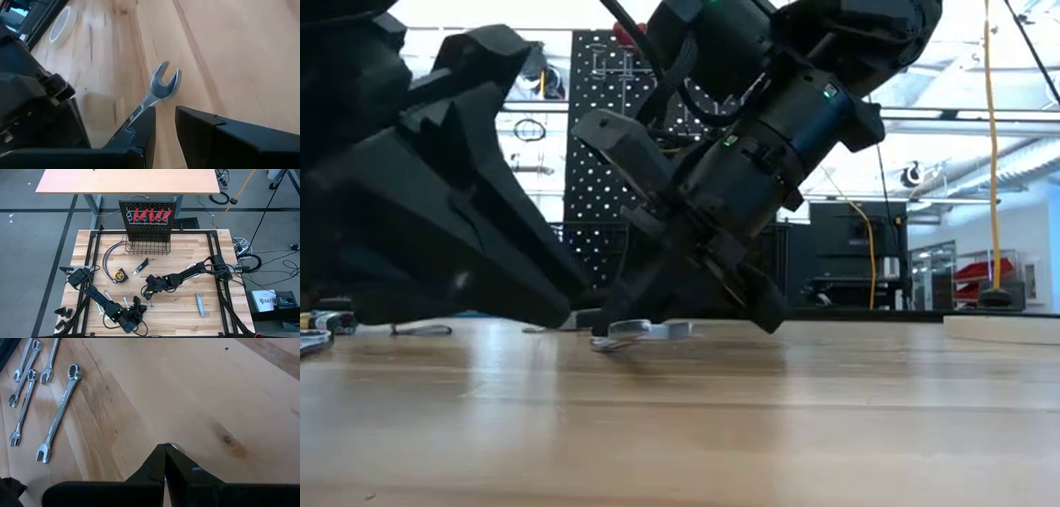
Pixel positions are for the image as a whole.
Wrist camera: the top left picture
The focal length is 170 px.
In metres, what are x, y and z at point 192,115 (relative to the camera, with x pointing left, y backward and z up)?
(-0.020, -0.080, -0.014)

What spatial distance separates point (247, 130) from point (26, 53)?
0.599ft

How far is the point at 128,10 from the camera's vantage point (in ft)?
0.81

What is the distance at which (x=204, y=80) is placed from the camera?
0.427 feet

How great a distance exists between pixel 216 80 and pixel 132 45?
4.73 inches

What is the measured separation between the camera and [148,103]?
0.16 metres

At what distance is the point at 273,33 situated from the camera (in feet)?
0.35

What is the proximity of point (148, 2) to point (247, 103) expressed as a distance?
0.17 metres

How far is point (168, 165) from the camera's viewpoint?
128mm

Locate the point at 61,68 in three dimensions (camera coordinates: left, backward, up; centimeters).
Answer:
(18.2, -35.3, 3.2)

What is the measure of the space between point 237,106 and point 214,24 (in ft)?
0.23

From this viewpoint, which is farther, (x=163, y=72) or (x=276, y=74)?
(x=163, y=72)

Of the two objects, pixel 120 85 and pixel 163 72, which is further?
pixel 120 85

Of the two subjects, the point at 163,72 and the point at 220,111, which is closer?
the point at 220,111

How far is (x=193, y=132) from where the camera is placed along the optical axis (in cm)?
8.0

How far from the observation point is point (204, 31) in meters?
0.14

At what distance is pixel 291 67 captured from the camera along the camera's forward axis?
3.77 inches
